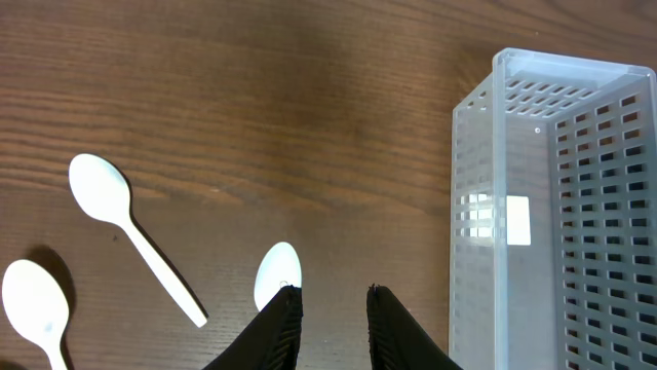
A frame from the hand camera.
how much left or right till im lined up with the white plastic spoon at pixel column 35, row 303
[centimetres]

21.5 cm left

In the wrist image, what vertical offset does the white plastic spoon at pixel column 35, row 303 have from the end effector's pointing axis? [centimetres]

11.1 cm down

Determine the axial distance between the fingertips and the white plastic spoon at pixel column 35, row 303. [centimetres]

10.7 cm

